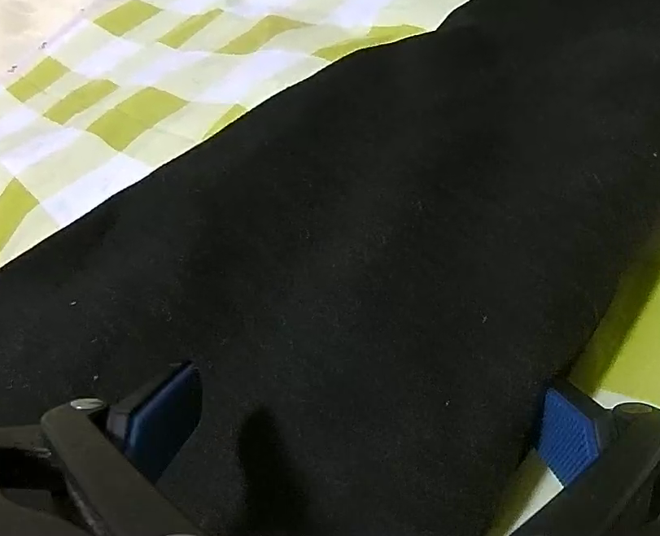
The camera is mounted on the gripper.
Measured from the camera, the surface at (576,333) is 14.2 centimetres away.
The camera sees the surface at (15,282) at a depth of 20.5 centimetres.
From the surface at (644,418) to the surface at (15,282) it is 20.6 centimetres.
